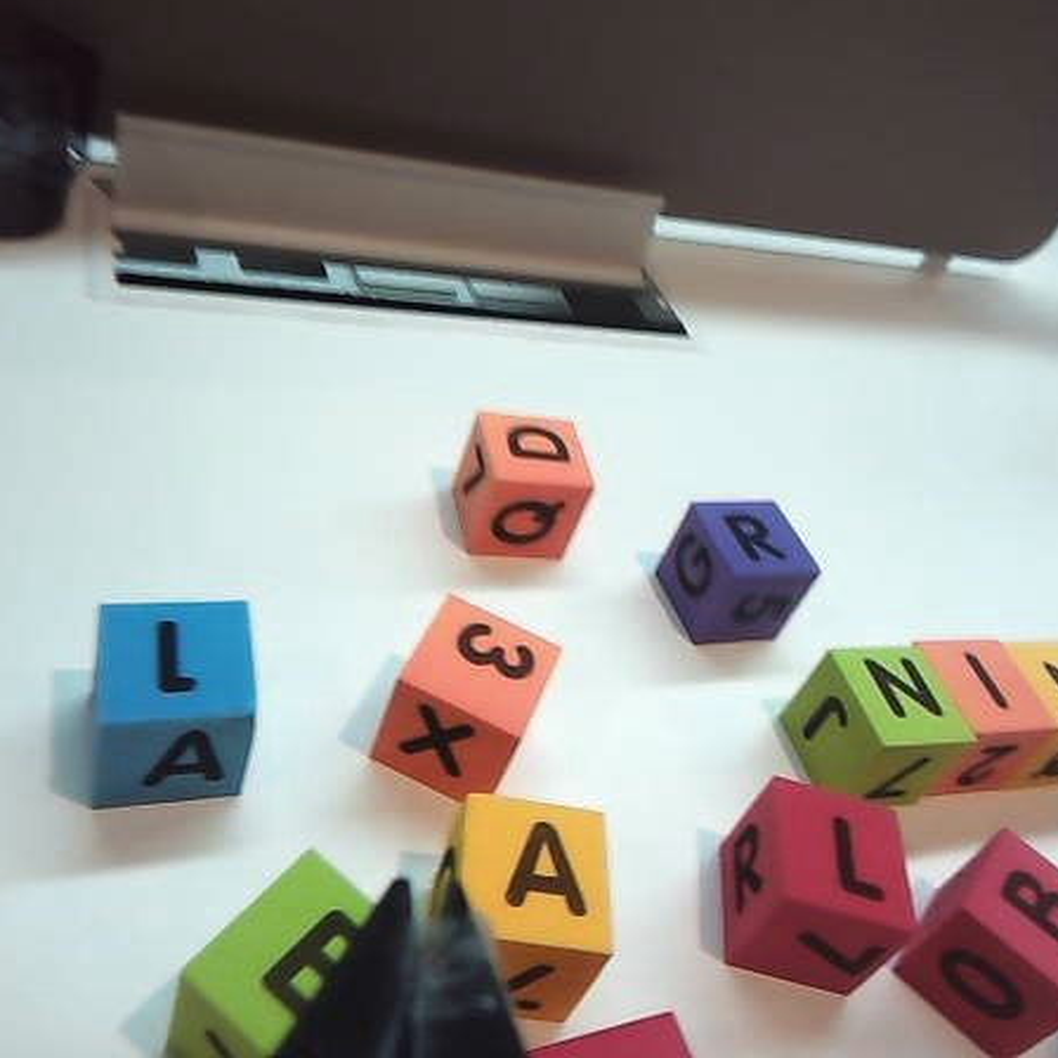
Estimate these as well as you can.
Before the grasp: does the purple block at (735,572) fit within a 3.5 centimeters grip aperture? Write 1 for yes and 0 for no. 0
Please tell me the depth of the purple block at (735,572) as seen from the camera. It's about 49 centimeters away.
